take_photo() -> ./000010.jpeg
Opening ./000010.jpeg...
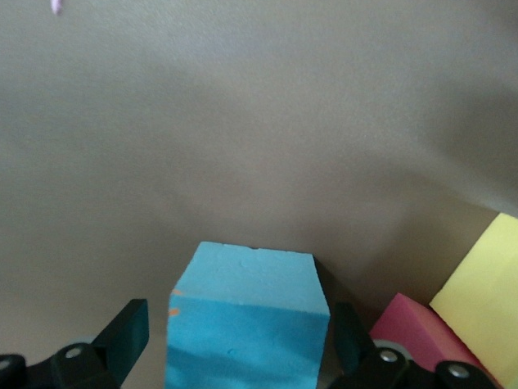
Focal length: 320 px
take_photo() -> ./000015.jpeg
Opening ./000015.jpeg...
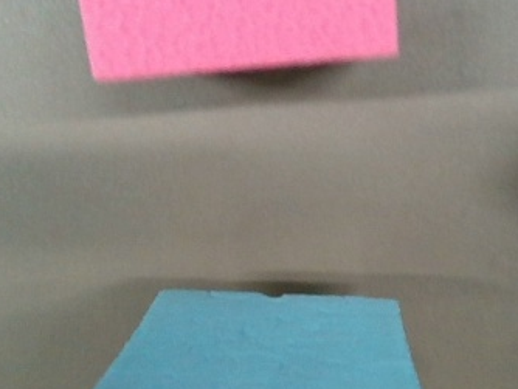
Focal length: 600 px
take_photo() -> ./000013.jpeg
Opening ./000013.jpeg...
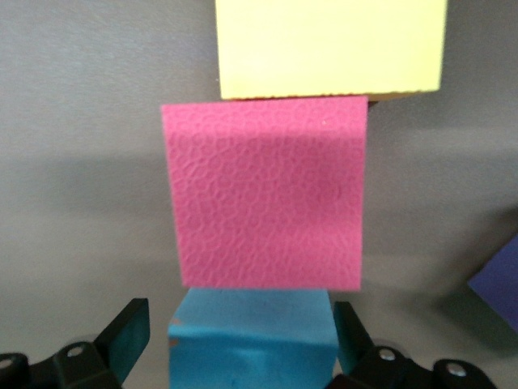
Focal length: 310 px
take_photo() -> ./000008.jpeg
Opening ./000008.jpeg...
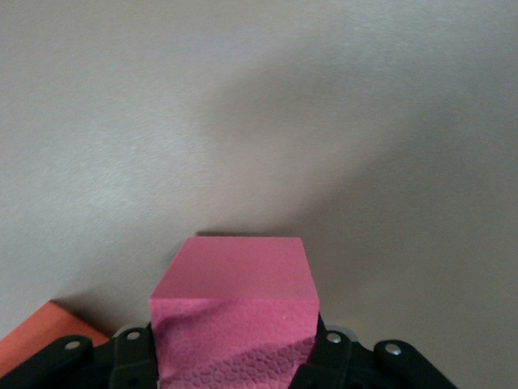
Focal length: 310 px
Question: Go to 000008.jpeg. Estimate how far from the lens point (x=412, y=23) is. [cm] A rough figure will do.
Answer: I'd say 15 cm.

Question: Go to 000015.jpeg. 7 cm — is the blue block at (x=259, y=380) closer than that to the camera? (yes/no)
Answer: no

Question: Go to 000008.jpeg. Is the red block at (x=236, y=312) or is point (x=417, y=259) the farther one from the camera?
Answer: Point (x=417, y=259).

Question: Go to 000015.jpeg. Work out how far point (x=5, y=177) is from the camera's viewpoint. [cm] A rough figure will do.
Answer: 19 cm from the camera.

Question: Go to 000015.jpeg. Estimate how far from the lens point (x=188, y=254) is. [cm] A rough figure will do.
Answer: Somewhere near 19 cm.

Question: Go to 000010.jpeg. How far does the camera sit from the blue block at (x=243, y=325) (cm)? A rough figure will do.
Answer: Maybe 12 cm.

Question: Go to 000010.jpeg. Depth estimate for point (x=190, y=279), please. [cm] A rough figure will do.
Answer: Somewhere near 13 cm.

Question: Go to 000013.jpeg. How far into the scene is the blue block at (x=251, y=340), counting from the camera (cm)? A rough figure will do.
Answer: It's about 11 cm away.

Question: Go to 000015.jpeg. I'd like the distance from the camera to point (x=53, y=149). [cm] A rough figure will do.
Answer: Estimated at 18 cm.

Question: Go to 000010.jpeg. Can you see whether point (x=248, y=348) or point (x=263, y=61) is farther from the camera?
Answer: Probably point (x=263, y=61).

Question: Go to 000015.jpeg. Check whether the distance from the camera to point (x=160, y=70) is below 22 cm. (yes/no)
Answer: yes

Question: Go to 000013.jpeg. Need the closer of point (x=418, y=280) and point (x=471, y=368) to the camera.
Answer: Closer: point (x=471, y=368)

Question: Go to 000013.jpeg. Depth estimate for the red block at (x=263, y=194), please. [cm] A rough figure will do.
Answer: 9 cm from the camera.

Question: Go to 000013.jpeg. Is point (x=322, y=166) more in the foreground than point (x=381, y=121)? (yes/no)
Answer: yes

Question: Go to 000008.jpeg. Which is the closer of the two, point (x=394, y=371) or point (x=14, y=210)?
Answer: Going with point (x=394, y=371).

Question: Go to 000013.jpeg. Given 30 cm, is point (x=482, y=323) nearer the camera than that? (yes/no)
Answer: yes

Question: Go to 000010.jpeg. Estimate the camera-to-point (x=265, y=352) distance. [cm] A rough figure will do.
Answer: That's 12 cm.

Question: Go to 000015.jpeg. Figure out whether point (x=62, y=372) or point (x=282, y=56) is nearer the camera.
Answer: It looks like point (x=282, y=56) is nearer.

